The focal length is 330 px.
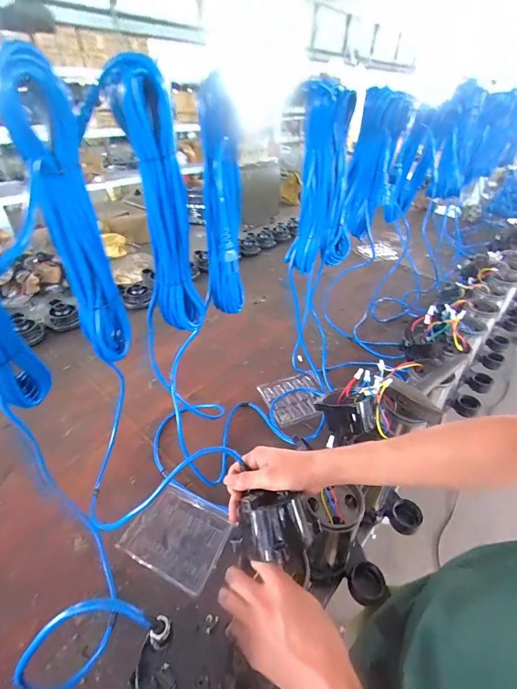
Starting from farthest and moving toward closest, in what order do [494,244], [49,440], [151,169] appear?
1. [494,244]
2. [49,440]
3. [151,169]

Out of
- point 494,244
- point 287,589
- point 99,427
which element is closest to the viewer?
point 287,589

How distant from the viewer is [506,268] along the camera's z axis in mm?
1232

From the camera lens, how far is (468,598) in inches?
12.20

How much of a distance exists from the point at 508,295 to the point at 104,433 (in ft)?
4.153

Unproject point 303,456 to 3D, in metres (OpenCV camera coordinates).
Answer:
(0.059, 0.149, 0.435)

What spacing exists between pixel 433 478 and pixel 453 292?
0.998 meters

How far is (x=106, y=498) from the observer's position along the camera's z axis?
686 mm

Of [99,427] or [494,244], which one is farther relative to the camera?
[494,244]

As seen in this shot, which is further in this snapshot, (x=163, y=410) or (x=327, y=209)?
(x=163, y=410)

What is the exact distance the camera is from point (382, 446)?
41.4cm

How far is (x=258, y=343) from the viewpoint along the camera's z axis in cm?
113.7

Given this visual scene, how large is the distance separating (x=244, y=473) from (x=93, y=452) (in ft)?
1.670

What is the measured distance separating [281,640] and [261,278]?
1.369 metres

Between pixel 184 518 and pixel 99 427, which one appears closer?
pixel 184 518

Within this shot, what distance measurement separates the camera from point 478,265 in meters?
1.268

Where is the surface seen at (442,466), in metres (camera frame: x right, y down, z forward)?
(0.218, 0.145, 0.390)

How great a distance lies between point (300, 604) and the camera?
34.4 centimetres

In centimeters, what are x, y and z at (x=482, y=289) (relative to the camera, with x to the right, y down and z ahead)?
(72.2, -17.8, 106.1)

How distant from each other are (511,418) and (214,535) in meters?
0.521

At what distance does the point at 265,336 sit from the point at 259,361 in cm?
13.9

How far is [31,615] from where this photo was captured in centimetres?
52.0

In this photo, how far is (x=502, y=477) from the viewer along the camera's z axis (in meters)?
0.370
